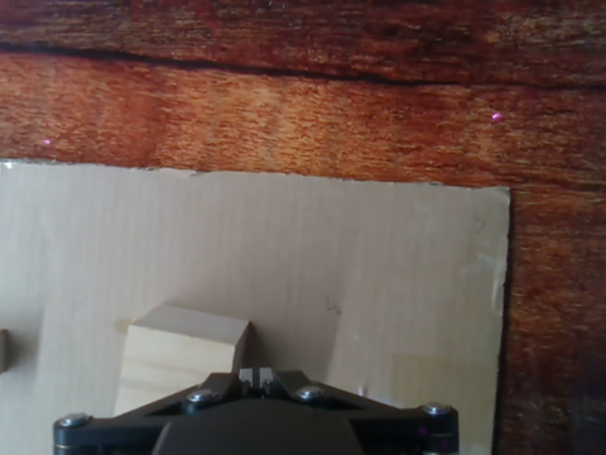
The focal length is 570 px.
Input: Estimate the camera's range to the point at <389, 210>. Give it in centimetres.
Output: About 35.7 cm.
Input: What's the z-distance of the point at <450, 254> from the camera, in centimetres?
Output: About 35.6 cm.
Input: How far does the point at <203, 215> lie from the point of view of this shot, in centimetres?
Output: About 36.1 cm.
